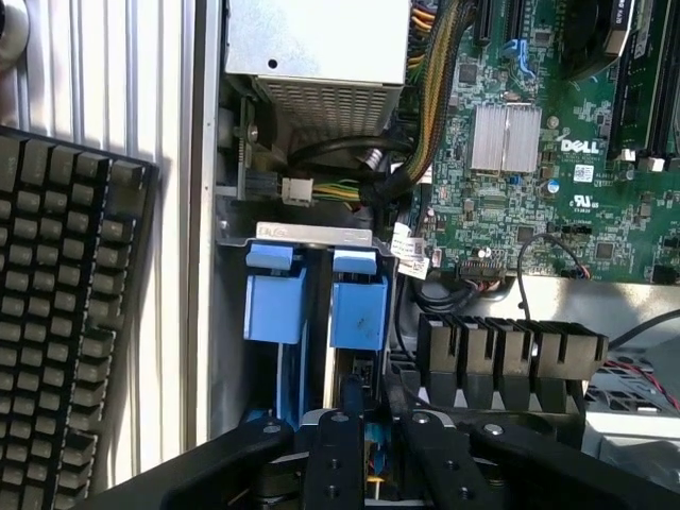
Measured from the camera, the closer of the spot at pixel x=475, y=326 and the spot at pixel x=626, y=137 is the spot at pixel x=475, y=326.
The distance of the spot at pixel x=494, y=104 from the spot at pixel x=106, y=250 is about 287 mm.
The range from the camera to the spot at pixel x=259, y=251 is 159 mm.
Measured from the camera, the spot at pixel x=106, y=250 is 290 mm away.
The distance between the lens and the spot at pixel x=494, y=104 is 285 mm.
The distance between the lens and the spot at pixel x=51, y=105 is 312 mm.
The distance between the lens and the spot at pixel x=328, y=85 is 149 mm.
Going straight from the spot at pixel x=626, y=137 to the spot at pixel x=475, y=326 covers 169 mm.
